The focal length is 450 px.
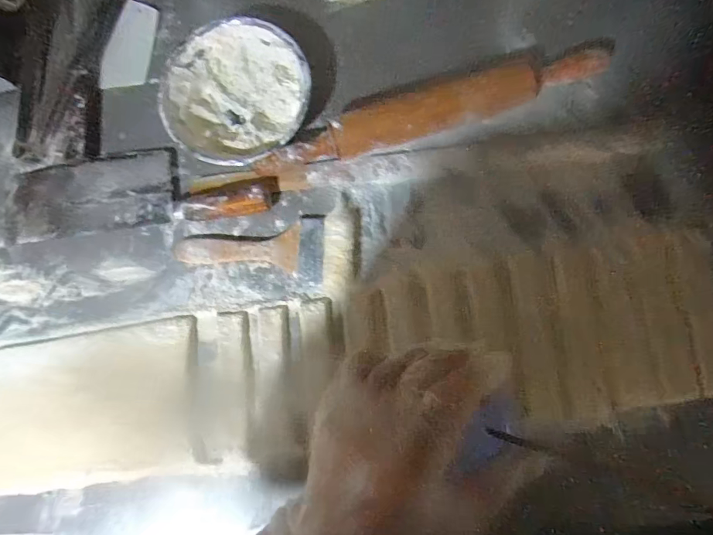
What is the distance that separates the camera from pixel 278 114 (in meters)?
0.493

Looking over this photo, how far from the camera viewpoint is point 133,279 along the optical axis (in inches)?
19.07

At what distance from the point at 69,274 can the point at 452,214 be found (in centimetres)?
42.4

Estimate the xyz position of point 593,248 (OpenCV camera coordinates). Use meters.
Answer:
(0.244, -0.019, 0.459)

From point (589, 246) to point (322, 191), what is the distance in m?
0.283

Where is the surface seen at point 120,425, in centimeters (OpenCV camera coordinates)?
(-25.0, 16.7, 47.2)

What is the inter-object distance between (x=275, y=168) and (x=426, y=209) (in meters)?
0.167

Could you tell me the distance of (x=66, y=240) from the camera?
0.492 m

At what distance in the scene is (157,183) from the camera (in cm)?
49.2

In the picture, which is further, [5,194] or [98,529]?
[5,194]

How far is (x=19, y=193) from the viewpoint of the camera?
50.1 centimetres

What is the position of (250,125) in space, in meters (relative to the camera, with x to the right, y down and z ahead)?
(-0.115, -0.155, 0.487)

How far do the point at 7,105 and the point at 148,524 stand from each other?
1.561 feet

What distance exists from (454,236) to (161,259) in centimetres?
31.8

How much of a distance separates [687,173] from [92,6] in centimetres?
66.3

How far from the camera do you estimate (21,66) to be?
0.489 meters

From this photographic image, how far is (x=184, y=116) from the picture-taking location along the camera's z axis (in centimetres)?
49.0

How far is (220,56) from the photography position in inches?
19.40

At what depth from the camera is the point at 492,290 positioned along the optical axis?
45.8cm
